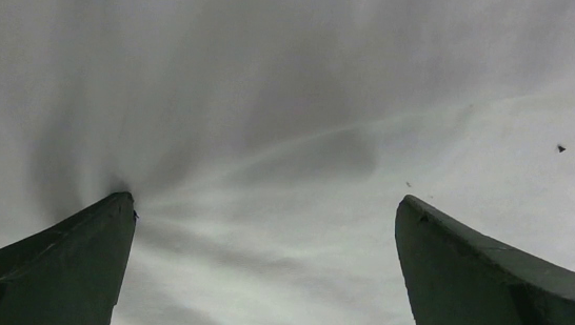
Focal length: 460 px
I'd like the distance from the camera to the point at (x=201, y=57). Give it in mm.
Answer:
Around 128 mm.
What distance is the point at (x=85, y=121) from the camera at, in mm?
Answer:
Around 130 mm.
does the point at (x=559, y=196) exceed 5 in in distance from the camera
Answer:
Yes.
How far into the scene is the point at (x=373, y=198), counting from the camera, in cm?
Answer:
Around 17 cm.
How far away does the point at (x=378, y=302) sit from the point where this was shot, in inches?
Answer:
Around 8 in.
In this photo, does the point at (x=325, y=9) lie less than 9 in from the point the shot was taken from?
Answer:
Yes.
